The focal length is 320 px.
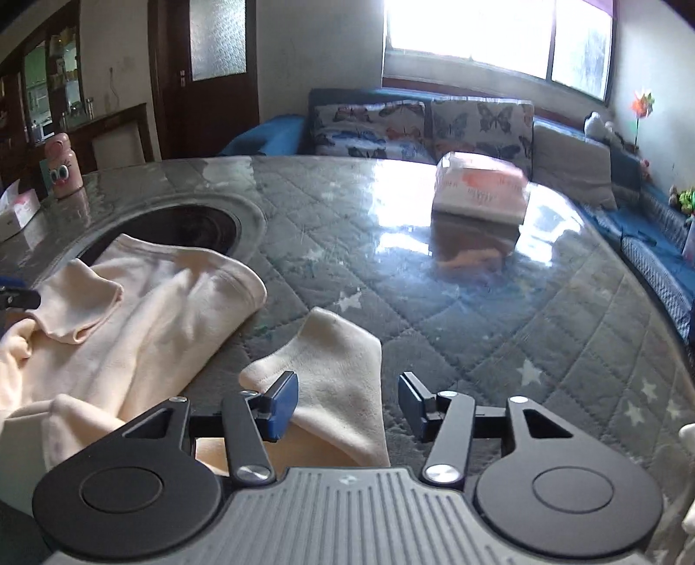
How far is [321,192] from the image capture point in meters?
0.410

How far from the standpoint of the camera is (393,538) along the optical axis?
0.038m

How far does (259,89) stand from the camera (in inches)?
65.07

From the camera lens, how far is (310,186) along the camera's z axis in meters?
0.426

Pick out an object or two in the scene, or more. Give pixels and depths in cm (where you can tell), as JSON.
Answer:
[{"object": "sleeve", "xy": [339, 383], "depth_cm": 15.5}, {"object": "tissue box", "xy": [18, 213]}]

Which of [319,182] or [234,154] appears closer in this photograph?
[319,182]

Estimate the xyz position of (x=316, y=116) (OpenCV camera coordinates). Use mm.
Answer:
(-173, -1013, 1561)

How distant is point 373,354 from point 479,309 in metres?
0.119

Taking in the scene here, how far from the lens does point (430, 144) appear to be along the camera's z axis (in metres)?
1.555

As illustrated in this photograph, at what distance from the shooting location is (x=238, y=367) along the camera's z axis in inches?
7.69

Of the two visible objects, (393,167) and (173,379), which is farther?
(393,167)

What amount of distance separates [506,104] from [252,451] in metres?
1.933

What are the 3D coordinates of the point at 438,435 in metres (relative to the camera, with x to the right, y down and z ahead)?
(0.022, 0.033, 0.072)

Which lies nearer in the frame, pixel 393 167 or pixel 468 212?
pixel 468 212

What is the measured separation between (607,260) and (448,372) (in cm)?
31.7

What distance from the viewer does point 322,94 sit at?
157.6 centimetres

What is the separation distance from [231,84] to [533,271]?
2307 mm

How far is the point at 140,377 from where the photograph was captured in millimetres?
169
